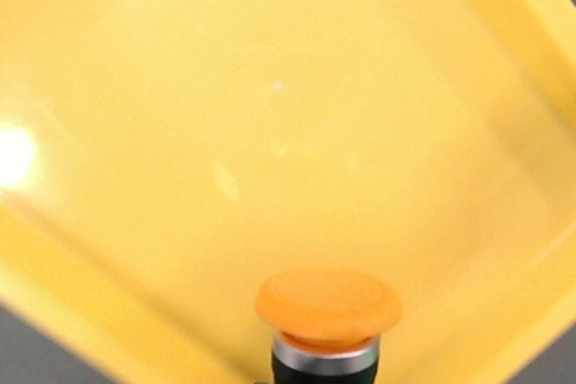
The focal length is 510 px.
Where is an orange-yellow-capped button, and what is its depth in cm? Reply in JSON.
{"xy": [328, 309], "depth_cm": 12.8}
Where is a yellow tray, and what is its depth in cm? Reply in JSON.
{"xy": [168, 124], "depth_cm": 23.7}
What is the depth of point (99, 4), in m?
0.22
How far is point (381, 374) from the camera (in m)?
0.30
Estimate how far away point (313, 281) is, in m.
0.14
